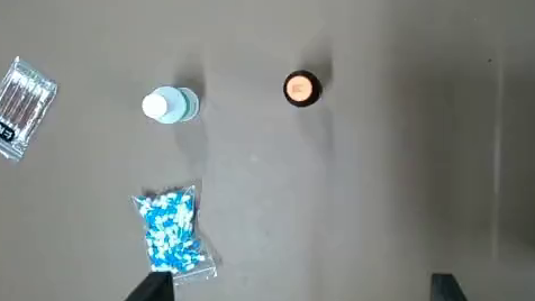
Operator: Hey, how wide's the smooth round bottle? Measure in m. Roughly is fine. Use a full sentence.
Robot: A grasp on the smooth round bottle requires a jaw opening of about 0.05 meters.
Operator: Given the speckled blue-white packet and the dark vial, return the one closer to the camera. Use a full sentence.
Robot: Looking at the speckled blue-white packet and the dark vial, the camera sits closer to the dark vial.
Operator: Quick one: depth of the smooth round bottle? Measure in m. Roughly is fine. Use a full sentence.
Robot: The camera sees the smooth round bottle at a depth of 0.53 meters.
